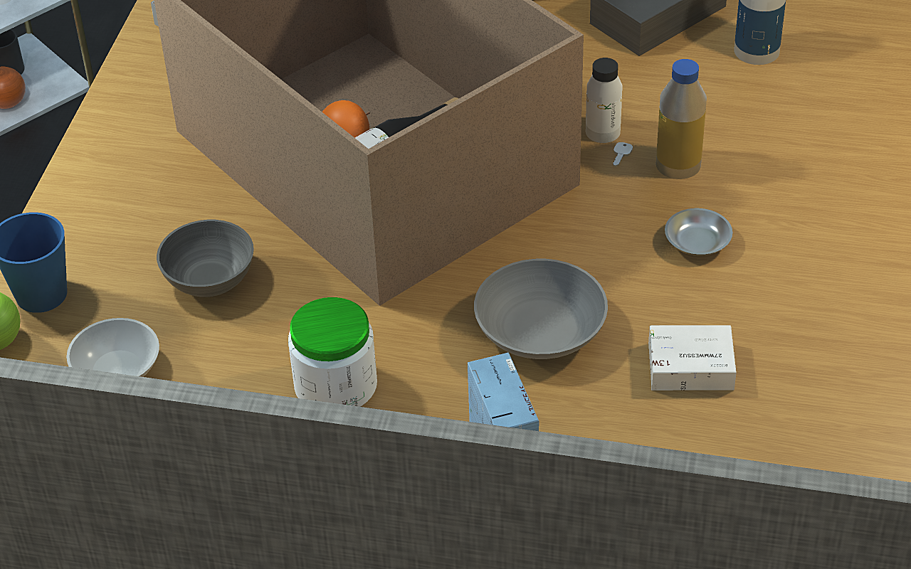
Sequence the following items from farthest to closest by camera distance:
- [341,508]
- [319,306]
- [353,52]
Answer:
[353,52]
[319,306]
[341,508]

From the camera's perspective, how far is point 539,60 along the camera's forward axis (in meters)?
2.005

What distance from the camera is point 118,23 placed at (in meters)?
3.748

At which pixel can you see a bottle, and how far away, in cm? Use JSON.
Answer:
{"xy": [681, 122], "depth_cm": 213.0}

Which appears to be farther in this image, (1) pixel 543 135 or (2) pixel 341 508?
(1) pixel 543 135

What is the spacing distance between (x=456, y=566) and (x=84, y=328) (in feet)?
2.235

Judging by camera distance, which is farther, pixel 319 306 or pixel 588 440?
pixel 319 306

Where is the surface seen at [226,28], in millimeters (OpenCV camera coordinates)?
(-274, -306, 2230)

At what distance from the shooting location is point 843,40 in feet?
7.769

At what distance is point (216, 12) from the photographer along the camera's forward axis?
7.235 feet

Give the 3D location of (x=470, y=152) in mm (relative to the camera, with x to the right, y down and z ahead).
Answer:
(16, -143, 2014)

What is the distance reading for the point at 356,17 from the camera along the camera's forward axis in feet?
7.776

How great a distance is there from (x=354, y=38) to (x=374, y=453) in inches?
41.03

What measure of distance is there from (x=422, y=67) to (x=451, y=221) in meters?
0.342

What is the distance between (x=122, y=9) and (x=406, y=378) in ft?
6.612

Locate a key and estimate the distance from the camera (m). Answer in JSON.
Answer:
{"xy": [621, 151], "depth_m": 2.223}

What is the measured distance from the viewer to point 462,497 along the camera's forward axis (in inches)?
57.69

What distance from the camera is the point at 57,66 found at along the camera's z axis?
3639mm

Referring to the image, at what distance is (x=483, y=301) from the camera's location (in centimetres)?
202.2
